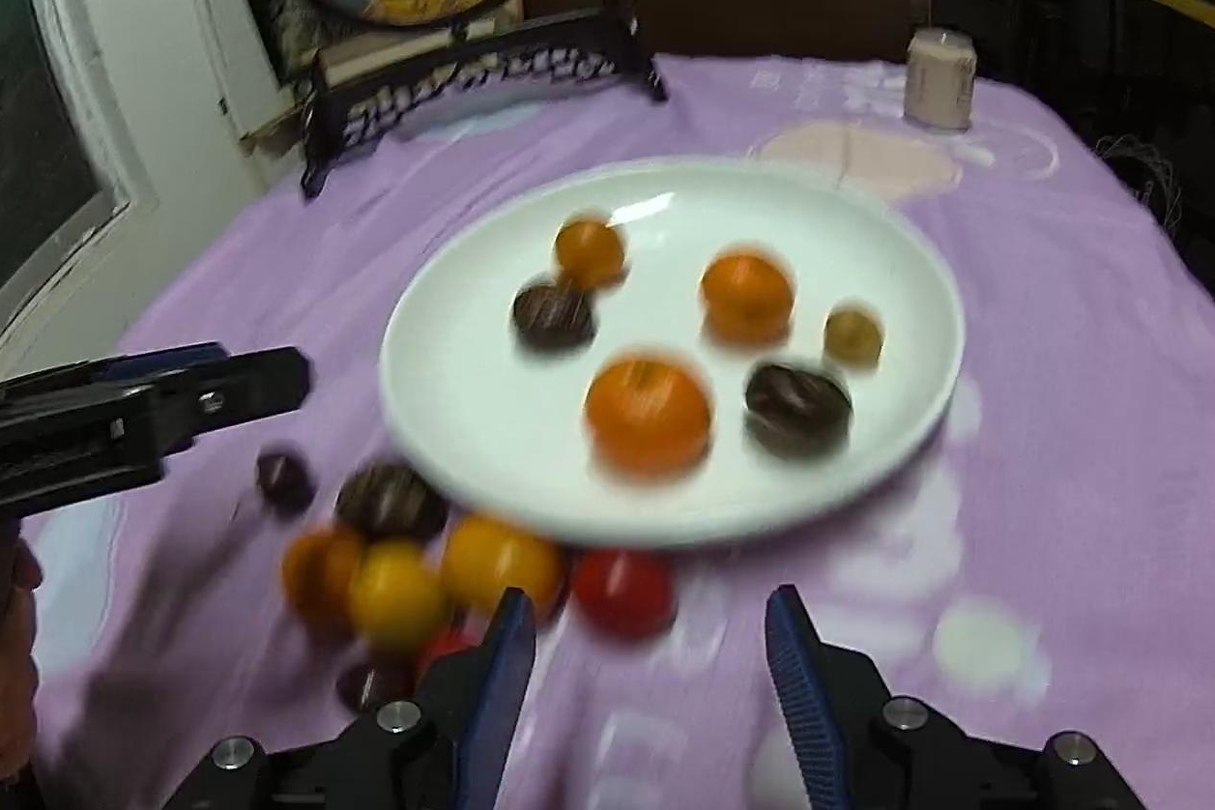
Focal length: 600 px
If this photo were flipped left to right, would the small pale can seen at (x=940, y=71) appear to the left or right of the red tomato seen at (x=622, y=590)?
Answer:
left
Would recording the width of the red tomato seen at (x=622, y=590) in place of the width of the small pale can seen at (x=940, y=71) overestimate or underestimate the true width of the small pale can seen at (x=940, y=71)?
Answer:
underestimate
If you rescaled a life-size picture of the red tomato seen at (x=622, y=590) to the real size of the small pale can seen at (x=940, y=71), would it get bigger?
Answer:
yes
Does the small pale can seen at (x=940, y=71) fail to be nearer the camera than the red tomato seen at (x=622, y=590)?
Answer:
yes
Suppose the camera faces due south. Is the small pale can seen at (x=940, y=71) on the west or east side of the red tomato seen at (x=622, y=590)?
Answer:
west
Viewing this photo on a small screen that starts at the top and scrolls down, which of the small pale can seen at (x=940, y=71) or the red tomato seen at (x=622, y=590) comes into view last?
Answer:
the red tomato
